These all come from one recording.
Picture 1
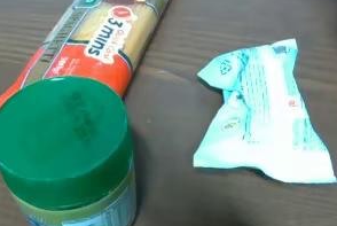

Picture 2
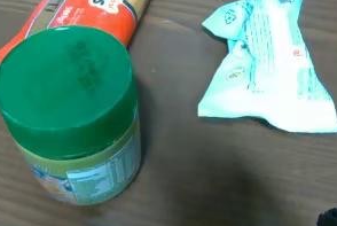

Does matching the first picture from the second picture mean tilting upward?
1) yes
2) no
1) yes
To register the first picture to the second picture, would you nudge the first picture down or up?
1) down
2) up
2) up
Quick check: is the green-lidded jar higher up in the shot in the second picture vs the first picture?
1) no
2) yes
2) yes
